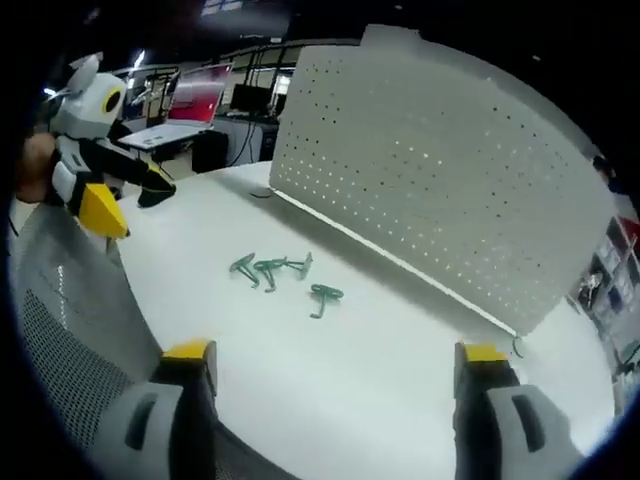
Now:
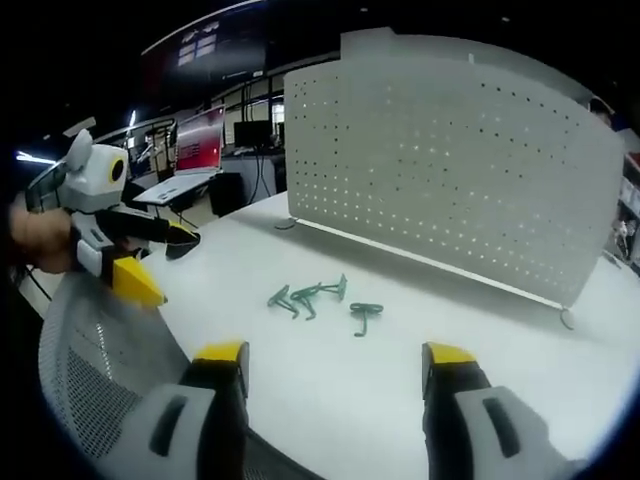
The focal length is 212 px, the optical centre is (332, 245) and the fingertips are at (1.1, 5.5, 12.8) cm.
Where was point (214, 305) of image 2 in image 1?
[177, 261]
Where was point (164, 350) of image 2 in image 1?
[120, 302]
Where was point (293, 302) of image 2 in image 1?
[255, 271]
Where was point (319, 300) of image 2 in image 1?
[281, 275]
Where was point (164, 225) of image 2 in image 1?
[143, 167]
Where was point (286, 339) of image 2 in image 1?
[244, 309]
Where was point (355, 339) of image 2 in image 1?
[311, 320]
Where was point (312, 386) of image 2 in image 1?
[262, 361]
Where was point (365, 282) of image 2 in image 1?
[329, 265]
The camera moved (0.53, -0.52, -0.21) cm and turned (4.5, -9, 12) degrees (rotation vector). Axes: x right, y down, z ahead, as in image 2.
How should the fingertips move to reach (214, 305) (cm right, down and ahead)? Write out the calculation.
In image 1: (177, 261)
Lens distortion: too large to triangulate
Estimated depth ≈ 27.7 cm
Right of the camera ≈ -18.0 cm
Down from the camera ≈ 9.1 cm
Offset = (right, down, depth) − fingertips = (-18.0, 9.1, 27.7) − (1.1, 5.5, 12.8) = (-19.1, 3.6, 14.9) cm
Is that point where the fingertips would close? no
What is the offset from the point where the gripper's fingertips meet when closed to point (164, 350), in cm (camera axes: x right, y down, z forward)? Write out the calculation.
In image 1: (120, 302)
Lens distortion: too large to triangulate
Estimated depth ≈ 19.2 cm
Right of the camera ≈ -22.9 cm
Down from the camera ≈ 14.2 cm
Offset = (right, down, depth) − fingertips = (-22.9, 14.2, 19.2) − (1.1, 5.5, 12.8) = (-24.0, 8.7, 6.4) cm
Is that point where the fingertips would close? no
